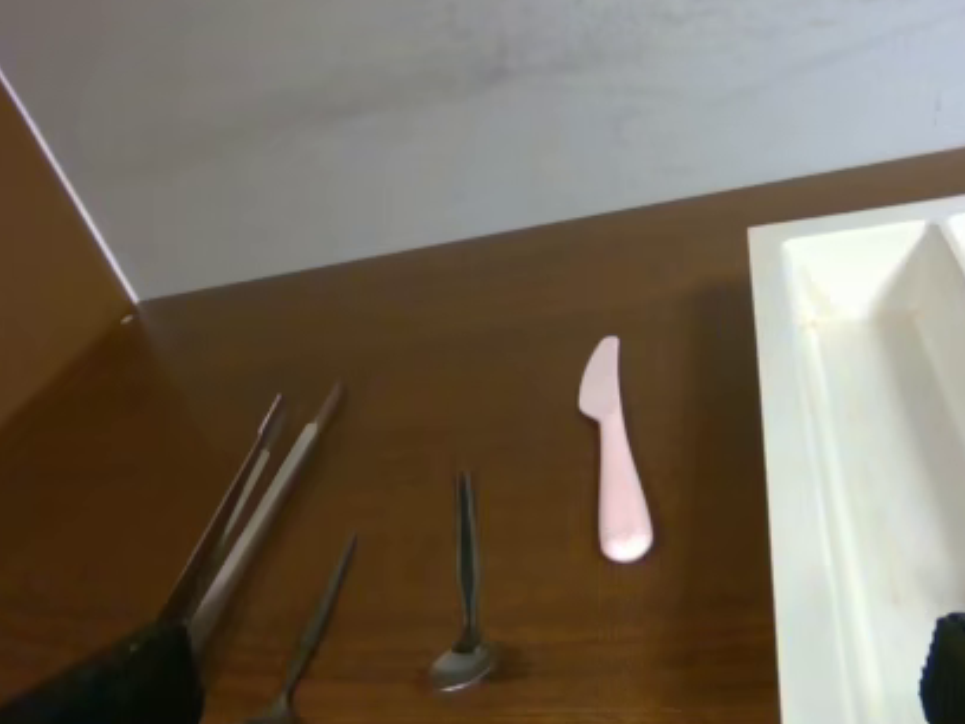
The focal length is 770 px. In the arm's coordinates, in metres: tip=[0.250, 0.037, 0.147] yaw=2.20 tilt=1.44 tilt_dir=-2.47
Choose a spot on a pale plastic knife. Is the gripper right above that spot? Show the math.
Pale plastic knife: at (625, 535)
Going straight down, the gripper lands: below the picture
Gap right in the picture ≈ -0.013 m
Gap up in the picture ≈ 0.167 m
Picture right, in the arm's axes = (cos(yaw), sin(yaw)) = (cos(2.20), sin(2.20)) = (-0.589, 0.808)
Picture up, in the arm's axes = (-sin(yaw), cos(yaw)) = (-0.808, -0.589)
Move = gap right × picture right + gap up × picture up = -0.013 × (-0.589, 0.808) + 0.167 × (-0.808, -0.589) = (-0.127, -0.109) m
Target = tip + move = (0.250, 0.037) + (-0.127, -0.109) = (0.123, -0.072) m
Distance to move = √((-0.127)² + (-0.109)²) = 0.167 m
Lined up (within 0.02 m)? 0.167 ≥ 0.02, so no
